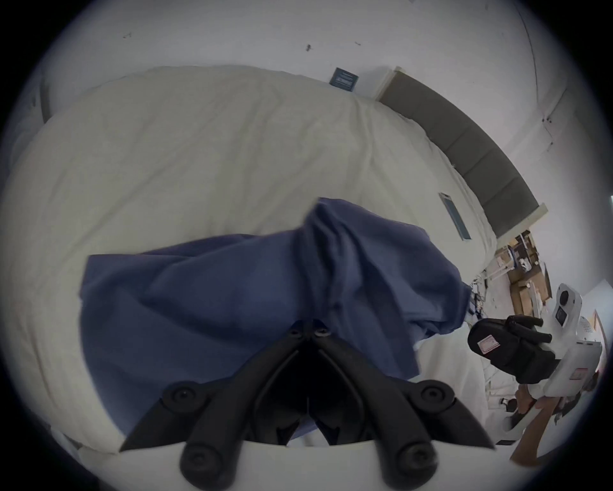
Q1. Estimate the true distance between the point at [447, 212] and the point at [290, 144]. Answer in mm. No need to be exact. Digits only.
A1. 455

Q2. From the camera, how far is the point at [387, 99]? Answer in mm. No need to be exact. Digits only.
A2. 850

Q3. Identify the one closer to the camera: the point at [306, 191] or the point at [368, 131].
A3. point at [306, 191]

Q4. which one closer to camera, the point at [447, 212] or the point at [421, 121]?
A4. point at [447, 212]

